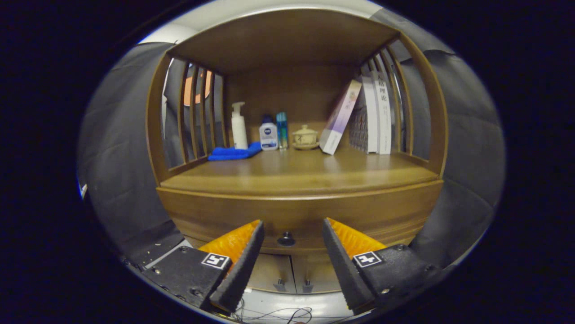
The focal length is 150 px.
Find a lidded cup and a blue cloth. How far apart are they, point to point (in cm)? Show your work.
Lidded cup: pixel (305, 137), depth: about 42.7 cm
Blue cloth: pixel (233, 152), depth: about 38.6 cm
Offset across the image: about 21.3 cm
Depth offset = 42.7 - 38.6 = 4.1 cm
Distance = sqrt(offset across the image^2 + depth offset^2) = sqrt(21.3^2 + 4.1^2) = 21.7 cm
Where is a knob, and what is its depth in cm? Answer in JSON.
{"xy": [285, 239], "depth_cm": 17.9}
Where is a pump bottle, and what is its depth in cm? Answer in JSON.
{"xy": [238, 126], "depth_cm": 43.5}
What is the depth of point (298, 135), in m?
0.428
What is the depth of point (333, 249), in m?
0.092
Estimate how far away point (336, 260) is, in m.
0.079
